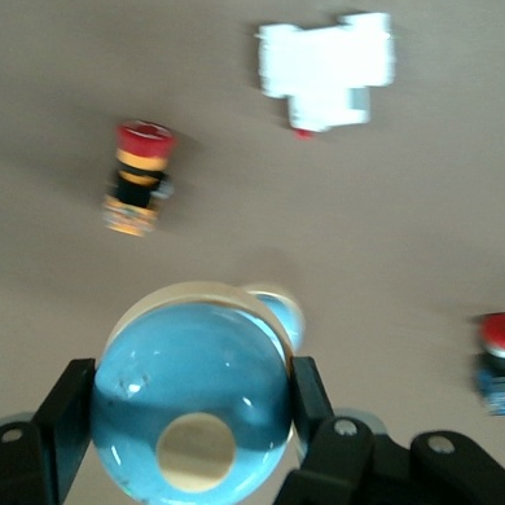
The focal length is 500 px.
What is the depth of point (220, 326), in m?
0.139
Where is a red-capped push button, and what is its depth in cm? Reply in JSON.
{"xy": [139, 175], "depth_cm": 34.9}
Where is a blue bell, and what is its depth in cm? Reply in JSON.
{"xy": [192, 389], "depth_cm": 12.9}
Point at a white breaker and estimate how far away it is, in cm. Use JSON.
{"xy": [328, 74], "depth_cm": 31.1}
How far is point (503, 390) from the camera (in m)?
0.394
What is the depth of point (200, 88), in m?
0.353
